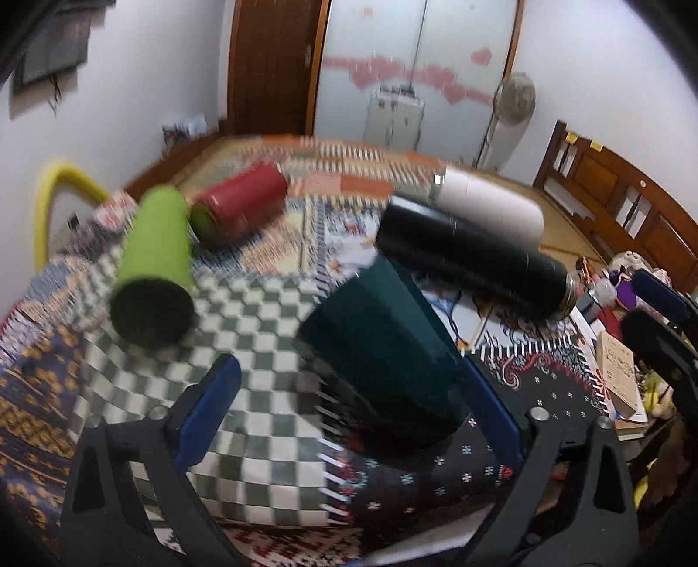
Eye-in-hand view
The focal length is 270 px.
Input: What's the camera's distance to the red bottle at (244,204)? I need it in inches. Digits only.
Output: 9.4
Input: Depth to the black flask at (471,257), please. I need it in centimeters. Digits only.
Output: 21.2
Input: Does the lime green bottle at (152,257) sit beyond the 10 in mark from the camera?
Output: no
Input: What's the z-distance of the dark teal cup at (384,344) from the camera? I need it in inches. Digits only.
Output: 4.4
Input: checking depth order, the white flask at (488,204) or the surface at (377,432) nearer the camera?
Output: surface at (377,432)
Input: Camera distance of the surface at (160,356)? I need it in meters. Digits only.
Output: 0.152
